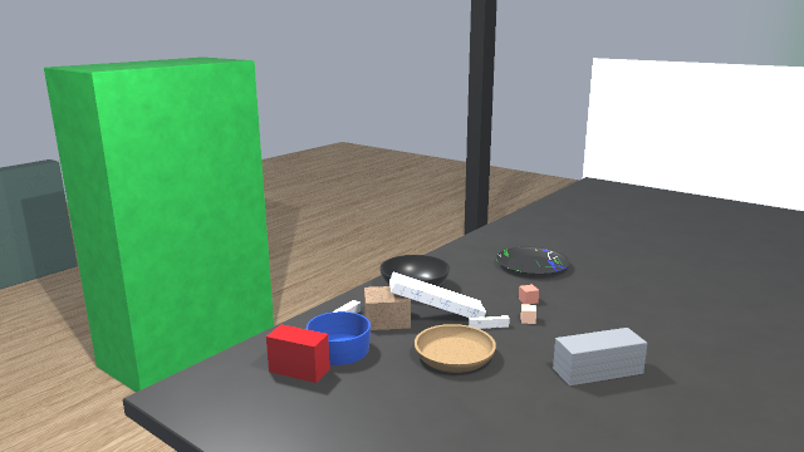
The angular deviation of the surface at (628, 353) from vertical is 0°.
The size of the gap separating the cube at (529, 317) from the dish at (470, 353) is 102 mm.
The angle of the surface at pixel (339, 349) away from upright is 3°.
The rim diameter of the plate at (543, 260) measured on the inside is 148 mm.
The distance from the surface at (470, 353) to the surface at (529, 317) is 157 mm.
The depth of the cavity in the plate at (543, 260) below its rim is 11 mm.
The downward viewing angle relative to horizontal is 19°.
